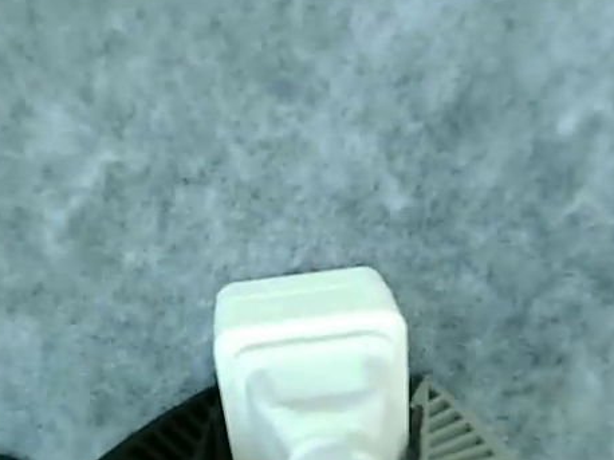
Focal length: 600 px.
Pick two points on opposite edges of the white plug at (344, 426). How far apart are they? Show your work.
Actual span: about 3.0 cm
Edges: (229, 441), (407, 418)
Span in the image = sqrt((407 - 229)^2 + (441 - 418)^2) = 179 px
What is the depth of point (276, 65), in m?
0.085
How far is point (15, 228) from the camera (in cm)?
9.5
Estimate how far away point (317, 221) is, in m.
0.098
